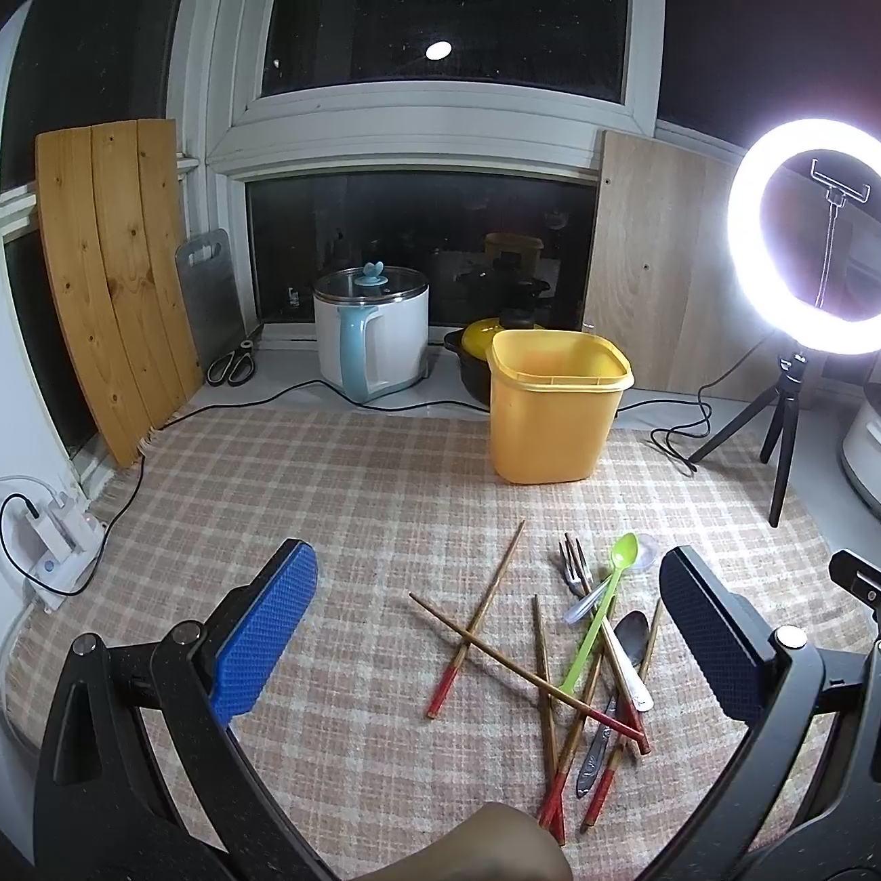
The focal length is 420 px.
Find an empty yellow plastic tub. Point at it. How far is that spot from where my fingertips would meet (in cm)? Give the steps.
Where the fingertips would meet: pixel (483, 538), depth ≈ 13.1 cm
Empty yellow plastic tub: pixel (554, 414), depth ≈ 39.6 cm
Ahead = object depth - fingertip depth = 39.6 - 13.1 = 26.5 cm
Right of the fingertips ≈ 6.8 cm
Down from the fingertips ≈ -5.0 cm
Distance = √(ahead² + right² + down²) = √(26.5² + 6.8² + (-5.0)²) = 27.8 cm
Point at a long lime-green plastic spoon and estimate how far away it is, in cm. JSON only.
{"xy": [625, 551], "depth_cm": 36.3}
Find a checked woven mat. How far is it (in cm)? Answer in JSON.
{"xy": [347, 488], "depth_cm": 43.3}
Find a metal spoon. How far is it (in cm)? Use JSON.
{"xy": [632, 641], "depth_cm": 30.1}
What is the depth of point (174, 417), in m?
0.49
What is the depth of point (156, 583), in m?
0.29
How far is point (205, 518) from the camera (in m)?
0.37
